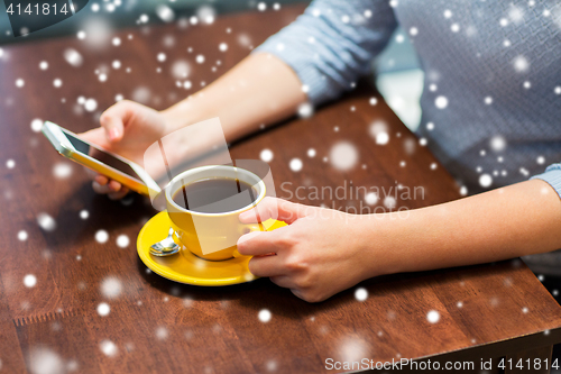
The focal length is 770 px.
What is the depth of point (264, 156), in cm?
87.5
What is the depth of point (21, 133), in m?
0.90
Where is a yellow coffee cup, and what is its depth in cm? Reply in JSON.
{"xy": [215, 224], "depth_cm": 68.3}
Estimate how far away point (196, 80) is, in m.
1.01
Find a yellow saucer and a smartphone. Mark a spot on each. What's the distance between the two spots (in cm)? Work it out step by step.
Yellow saucer: pixel (190, 261), depth ≈ 71.9 cm
Smartphone: pixel (100, 160), depth ≈ 76.9 cm
Offset in the image plane ≈ 13.5 cm
Depth offset = 76.9 - 71.9 = 5.0 cm
Distance = √(offset in the image plane² + depth offset²) = √(13.5² + 5.0²) = 14.4 cm
